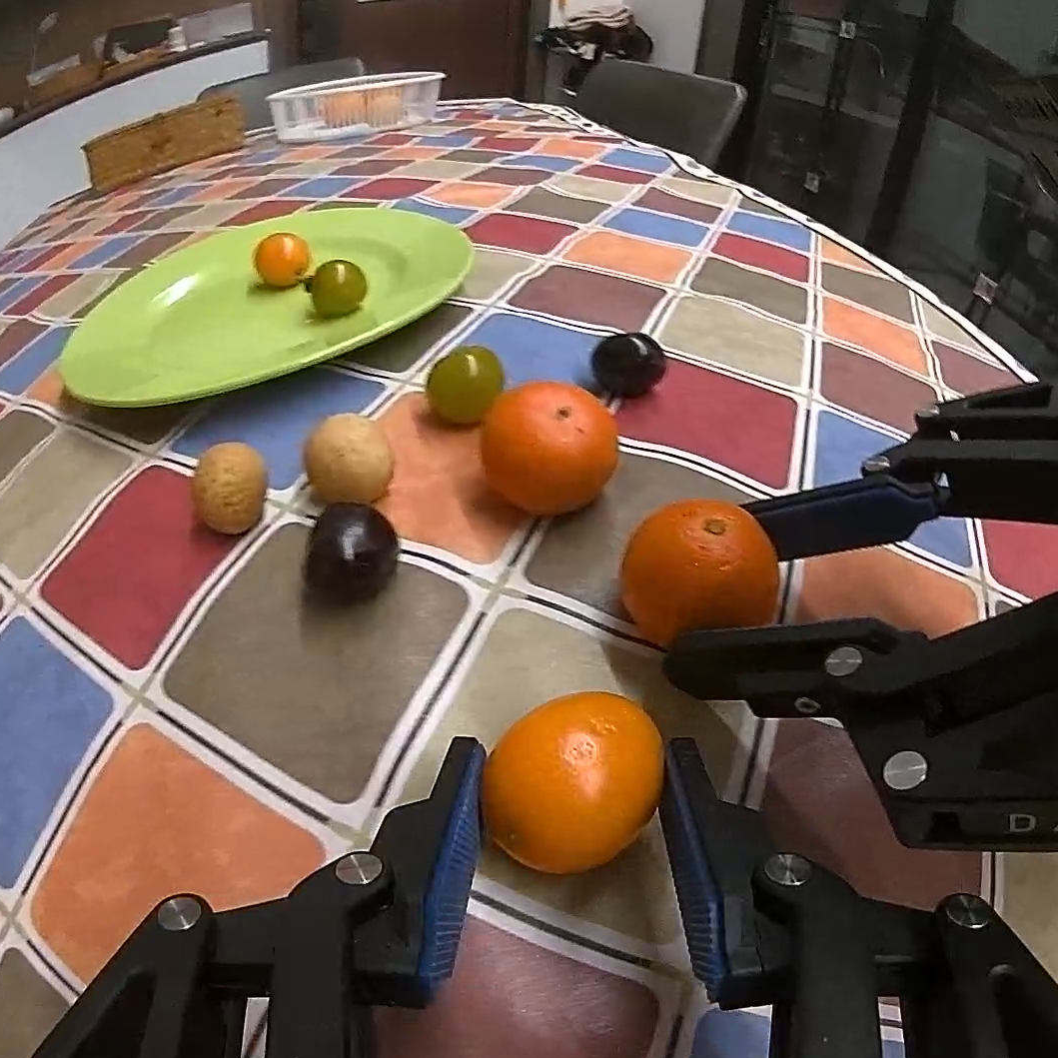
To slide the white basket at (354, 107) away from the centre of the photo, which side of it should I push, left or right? right
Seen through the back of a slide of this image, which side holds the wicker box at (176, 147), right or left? right
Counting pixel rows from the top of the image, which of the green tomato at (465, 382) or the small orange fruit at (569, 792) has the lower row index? the green tomato
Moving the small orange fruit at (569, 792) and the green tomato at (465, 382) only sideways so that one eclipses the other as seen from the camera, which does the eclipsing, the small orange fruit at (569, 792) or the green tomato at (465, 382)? the small orange fruit
